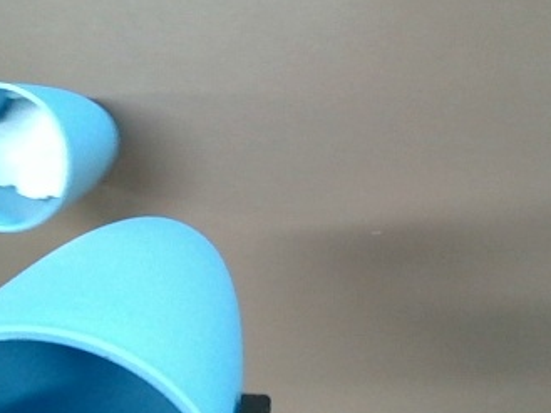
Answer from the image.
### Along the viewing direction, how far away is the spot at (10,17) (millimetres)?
427 millimetres, roughly.

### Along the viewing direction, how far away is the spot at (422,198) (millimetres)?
418 millimetres, roughly.

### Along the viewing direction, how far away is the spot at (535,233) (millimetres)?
414 millimetres, roughly.

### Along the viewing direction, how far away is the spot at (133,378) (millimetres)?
204 millimetres, roughly.

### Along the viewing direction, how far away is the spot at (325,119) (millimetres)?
415 millimetres, roughly.

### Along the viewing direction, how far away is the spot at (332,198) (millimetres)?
425 millimetres, roughly.

